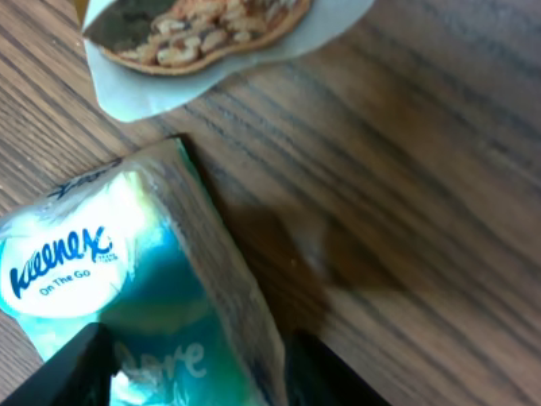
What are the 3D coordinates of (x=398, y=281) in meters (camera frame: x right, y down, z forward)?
(0.030, 0.019, 0.111)

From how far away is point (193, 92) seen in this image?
0.071 metres

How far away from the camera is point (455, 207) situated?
0.338 ft

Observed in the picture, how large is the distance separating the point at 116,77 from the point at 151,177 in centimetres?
2.2

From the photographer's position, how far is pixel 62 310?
0.090 metres

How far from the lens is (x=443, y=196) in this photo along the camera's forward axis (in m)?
0.103

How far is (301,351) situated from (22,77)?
0.097 m

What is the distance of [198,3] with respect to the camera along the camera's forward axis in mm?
81

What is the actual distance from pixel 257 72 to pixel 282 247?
0.043 meters

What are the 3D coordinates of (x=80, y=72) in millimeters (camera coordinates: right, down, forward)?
(-48, -33, 105)

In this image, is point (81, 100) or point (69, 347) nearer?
point (69, 347)

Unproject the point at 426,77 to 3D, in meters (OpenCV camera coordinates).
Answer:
(0.032, -0.026, 0.095)

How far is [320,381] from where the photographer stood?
2.83 inches

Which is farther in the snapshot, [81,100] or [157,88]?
[81,100]

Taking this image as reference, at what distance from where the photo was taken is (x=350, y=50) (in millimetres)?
95

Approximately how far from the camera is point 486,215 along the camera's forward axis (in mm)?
103

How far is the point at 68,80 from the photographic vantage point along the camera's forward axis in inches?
4.17

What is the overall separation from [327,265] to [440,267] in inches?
0.99

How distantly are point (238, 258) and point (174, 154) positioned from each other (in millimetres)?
31

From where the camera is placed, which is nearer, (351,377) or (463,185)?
(351,377)

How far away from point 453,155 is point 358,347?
0.053 meters
